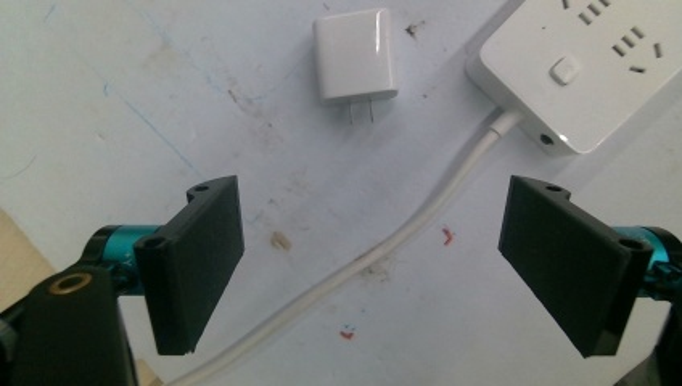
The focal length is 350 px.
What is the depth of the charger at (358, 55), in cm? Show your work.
Real size ≈ 4.4 cm
Edges: (315, 61), (392, 52)
Size in the image = sqrt((392 - 315)^2 + (61 - 52)^2) = 78 px
Depth = focal length * real size / size in the image = 350 * 4.4 / 78 = 19.7 cm
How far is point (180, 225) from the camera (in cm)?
7.7
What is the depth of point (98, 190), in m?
0.251
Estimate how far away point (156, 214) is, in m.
0.248
